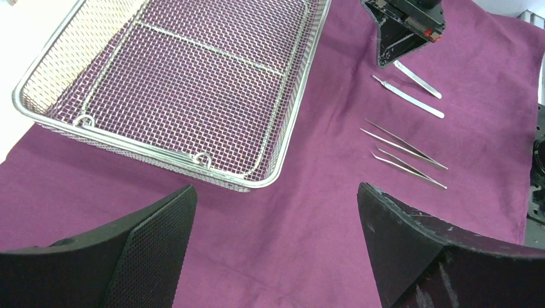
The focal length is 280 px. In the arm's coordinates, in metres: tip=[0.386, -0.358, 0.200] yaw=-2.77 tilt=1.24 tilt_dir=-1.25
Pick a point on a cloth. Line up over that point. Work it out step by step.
Cloth: at (277, 253)
Going straight down, the gripper lands at: (253, 226)
Gap right in the picture ≈ 0.027 m
Gap up in the picture ≈ -0.029 m
Picture right, in the arm's axes = (cos(yaw), sin(yaw)) = (cos(-2.77), sin(-2.77)) = (-0.932, -0.363)
Picture up, in the arm's axes = (-sin(yaw), cos(yaw)) = (0.363, -0.932)
Move = gap right · picture right + gap up · picture up = 0.027 · (-0.932, -0.363) + (-0.029) · (0.363, -0.932) = (-0.036, 0.017) m
Target = tip + move = (0.386, -0.358) + (-0.036, 0.017) = (0.350, -0.341) m
Distance to move = √((-0.036)² + 0.017²) = 0.040 m
Lined up to begin with (within 0.02 m)? 0.040 ≥ 0.02, so no
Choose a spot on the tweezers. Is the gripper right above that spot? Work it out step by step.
Tweezers: at (409, 149)
Going straight down, the gripper lands at: (253, 226)
Gap right in the picture ≈ 0.213 m
Gap up in the picture ≈ 0.108 m
Picture right, in the arm's axes = (cos(yaw), sin(yaw)) = (cos(-2.77), sin(-2.77)) = (-0.932, -0.363)
Picture up, in the arm's axes = (-sin(yaw), cos(yaw)) = (0.363, -0.932)
Move = gap right · picture right + gap up · picture up = 0.213 · (-0.932, -0.363) + 0.108 · (0.363, -0.932) = (-0.159, -0.178) m
Target = tip + move = (0.386, -0.358) + (-0.159, -0.178) = (0.227, -0.536) m
Distance to move = √((-0.159)² + (-0.178)²) = 0.239 m
Lined up (within 0.02 m)? 0.239 ≥ 0.02, so no
